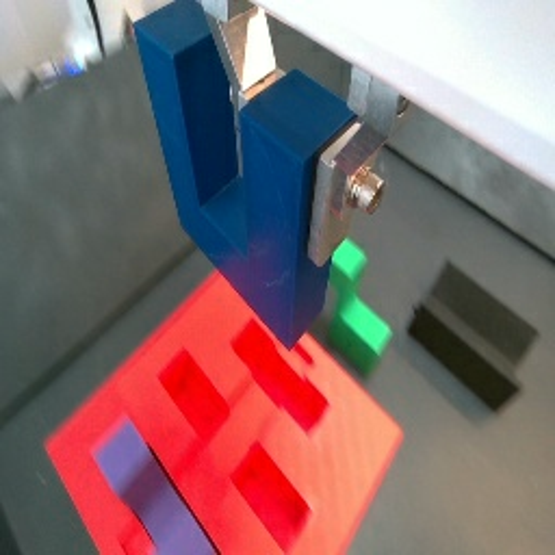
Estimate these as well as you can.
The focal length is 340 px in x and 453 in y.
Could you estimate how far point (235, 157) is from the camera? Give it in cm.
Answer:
Around 20.1 cm
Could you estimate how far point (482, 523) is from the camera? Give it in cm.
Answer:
Around 33.2 cm
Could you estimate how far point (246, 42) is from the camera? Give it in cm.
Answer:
Around 12.6 cm
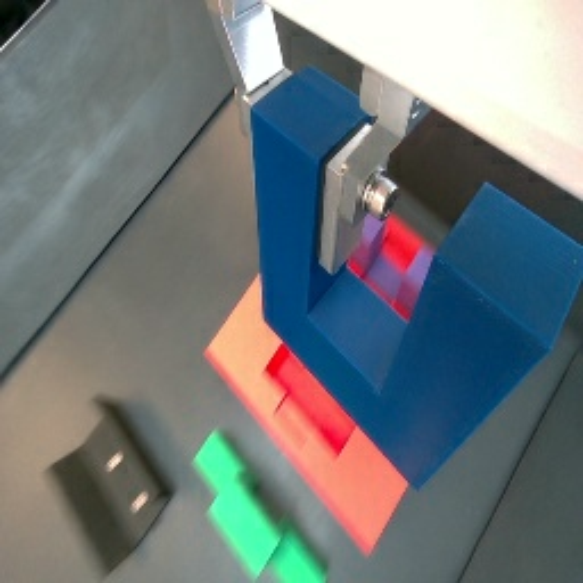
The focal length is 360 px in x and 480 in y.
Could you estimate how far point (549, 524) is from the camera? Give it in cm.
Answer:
Around 33.8 cm
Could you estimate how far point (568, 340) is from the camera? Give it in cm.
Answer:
Around 41.0 cm
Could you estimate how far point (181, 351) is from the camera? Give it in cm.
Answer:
Around 46.8 cm
